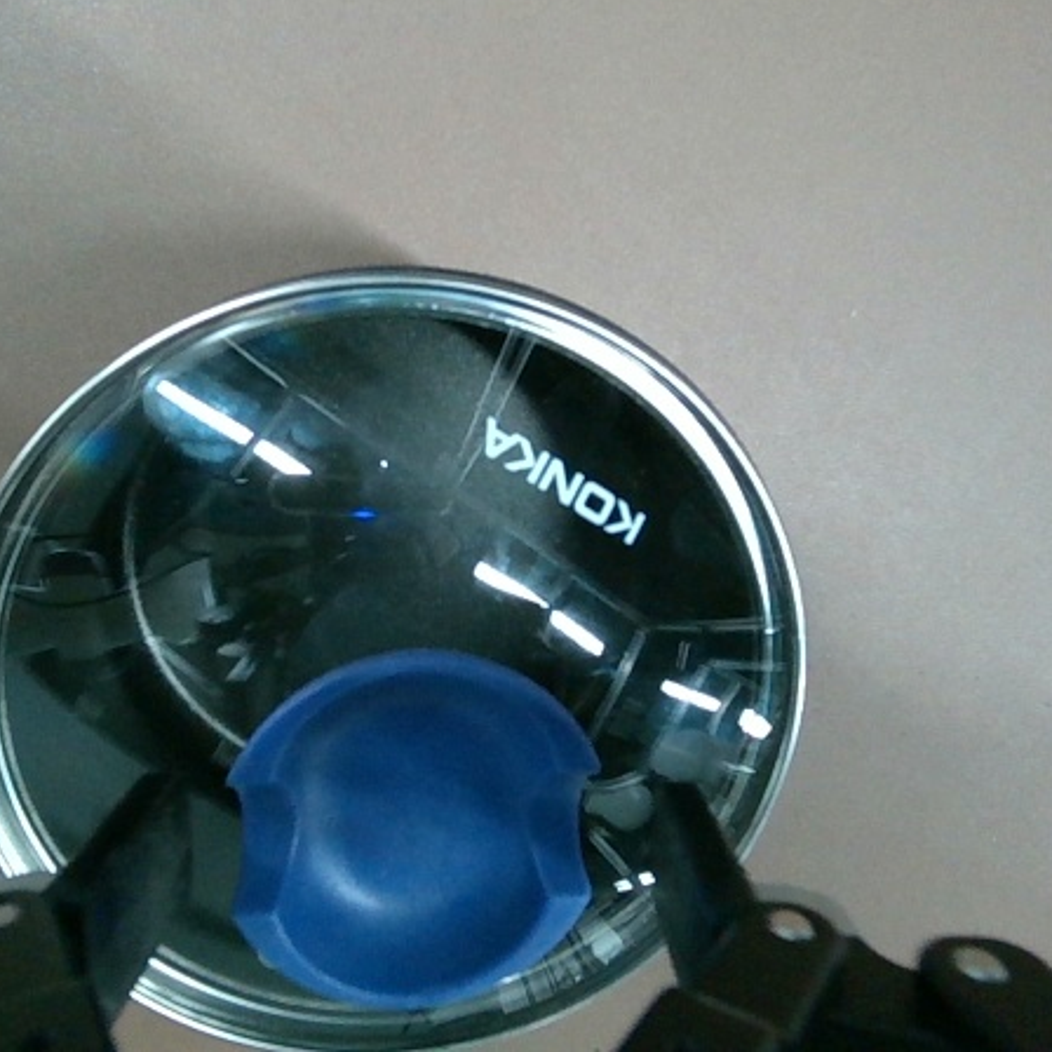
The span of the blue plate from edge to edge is 5 cm.
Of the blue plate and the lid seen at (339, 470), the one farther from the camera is the lid.
